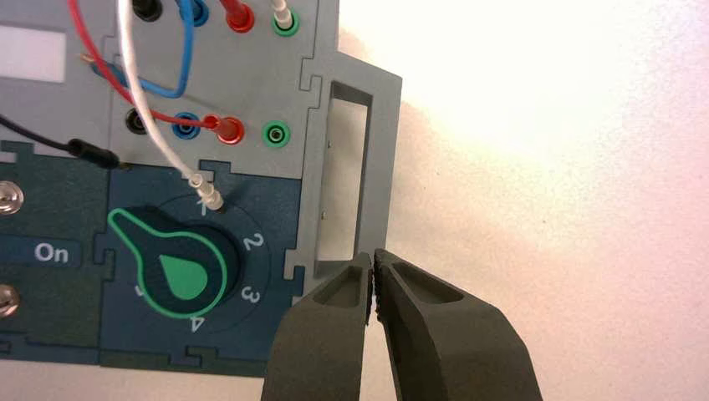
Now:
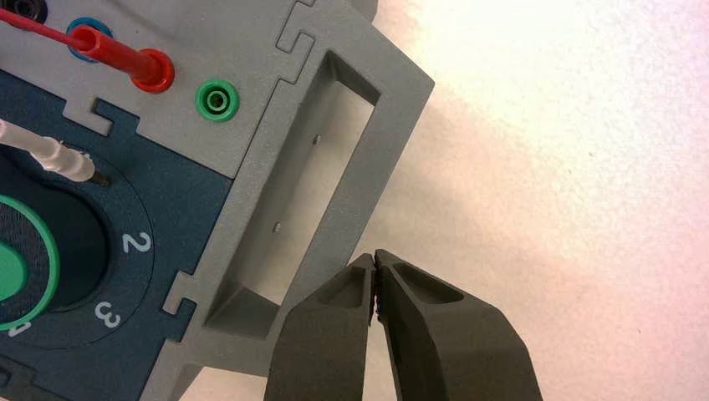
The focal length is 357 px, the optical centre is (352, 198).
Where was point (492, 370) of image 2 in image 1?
on the gripper
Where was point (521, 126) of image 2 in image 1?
hidden
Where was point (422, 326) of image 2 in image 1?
on the gripper
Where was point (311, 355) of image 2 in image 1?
on the gripper
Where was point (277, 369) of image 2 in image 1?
on the gripper
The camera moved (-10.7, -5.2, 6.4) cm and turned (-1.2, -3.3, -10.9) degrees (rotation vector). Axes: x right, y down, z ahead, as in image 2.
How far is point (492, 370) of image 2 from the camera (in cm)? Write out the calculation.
Same point in image 1: it moves with the camera, so can't triangulate
Depth by eye ≈ 7.0 cm
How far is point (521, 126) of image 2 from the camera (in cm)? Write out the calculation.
Same point in image 1: hidden, so can't triangulate
Depth by eye ≈ 20.3 cm
